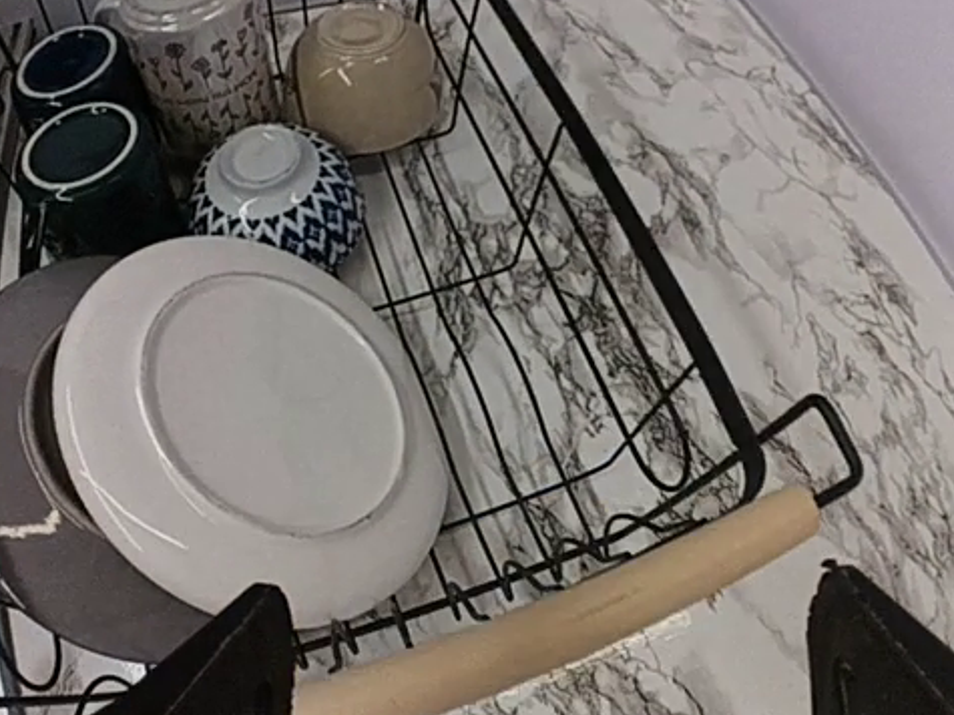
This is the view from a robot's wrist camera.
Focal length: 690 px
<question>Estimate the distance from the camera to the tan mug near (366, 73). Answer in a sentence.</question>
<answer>The tan mug near (366, 73) is at a depth of 41.4 cm.</answer>
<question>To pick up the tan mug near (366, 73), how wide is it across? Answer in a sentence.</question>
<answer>The breadth of the tan mug near (366, 73) is about 9.8 cm.</answer>
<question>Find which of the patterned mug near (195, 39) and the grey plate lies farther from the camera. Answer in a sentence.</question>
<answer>Comparing the patterned mug near (195, 39) with the grey plate, the object at greater depth is the patterned mug.</answer>
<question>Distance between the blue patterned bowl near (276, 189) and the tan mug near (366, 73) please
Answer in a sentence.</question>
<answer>The segment joining the blue patterned bowl and the tan mug near (366, 73) has a length of 10.3 cm.</answer>
